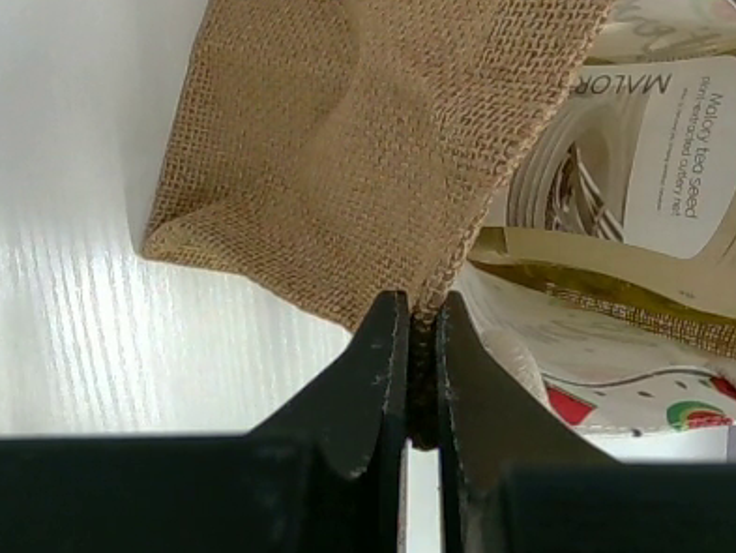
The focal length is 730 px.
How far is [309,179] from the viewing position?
0.193 m

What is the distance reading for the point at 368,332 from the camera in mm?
120

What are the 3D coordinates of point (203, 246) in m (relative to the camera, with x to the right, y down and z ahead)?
(-0.048, -0.009, 0.220)

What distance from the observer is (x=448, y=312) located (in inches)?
5.11

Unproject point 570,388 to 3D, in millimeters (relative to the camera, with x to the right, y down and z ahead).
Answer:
(60, 33, 217)

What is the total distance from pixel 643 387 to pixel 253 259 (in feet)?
0.420

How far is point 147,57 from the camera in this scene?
221mm

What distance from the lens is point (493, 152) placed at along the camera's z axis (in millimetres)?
134

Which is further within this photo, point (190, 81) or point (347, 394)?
point (190, 81)

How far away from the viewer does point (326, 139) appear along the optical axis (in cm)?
19.0

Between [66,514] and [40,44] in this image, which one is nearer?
[66,514]

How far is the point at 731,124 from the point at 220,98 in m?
0.159

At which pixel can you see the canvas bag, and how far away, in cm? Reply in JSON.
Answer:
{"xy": [368, 64], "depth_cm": 17.8}

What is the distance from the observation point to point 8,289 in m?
0.211

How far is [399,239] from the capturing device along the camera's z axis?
0.497ft

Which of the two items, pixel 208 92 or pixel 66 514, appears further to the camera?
pixel 208 92

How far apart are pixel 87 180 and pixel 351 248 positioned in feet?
0.318

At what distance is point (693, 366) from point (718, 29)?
0.115 meters
